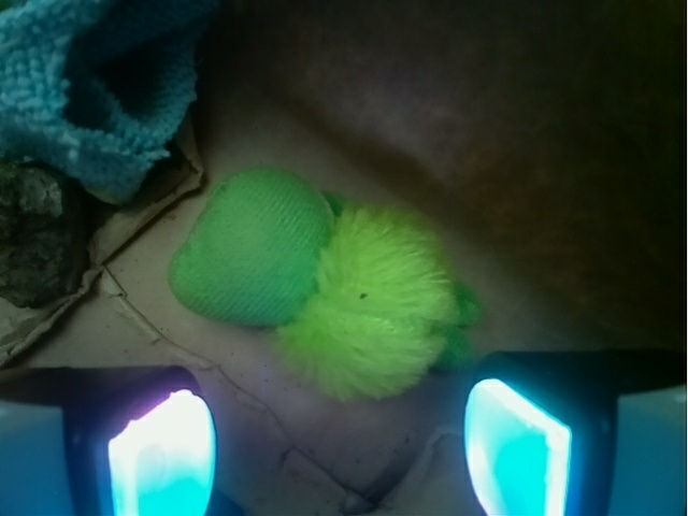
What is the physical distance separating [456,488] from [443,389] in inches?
1.10

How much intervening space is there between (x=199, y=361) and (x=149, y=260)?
1.18 inches

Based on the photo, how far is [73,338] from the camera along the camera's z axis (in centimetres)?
8.9

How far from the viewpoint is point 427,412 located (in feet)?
0.306

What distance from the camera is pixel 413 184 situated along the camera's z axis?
3.53 inches

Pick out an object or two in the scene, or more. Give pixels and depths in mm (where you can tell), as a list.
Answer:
- green animal (323, 297)
- teal rag (91, 81): 57 mm

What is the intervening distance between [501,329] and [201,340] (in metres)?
0.079

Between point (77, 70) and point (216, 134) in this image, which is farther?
point (216, 134)

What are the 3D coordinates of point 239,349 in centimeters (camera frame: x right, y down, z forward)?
(-2.3, 2.3, 9.5)

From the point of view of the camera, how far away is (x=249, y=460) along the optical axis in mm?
94

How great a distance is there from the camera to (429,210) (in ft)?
0.298

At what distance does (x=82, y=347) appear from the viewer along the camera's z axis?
9.0 centimetres

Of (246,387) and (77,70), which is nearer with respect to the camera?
(77,70)

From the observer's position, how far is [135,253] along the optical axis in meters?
0.093

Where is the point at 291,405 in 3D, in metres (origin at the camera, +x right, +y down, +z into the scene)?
(-0.009, 0.038, 0.094)

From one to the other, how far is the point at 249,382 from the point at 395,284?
5.1 centimetres

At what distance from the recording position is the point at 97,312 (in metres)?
0.091
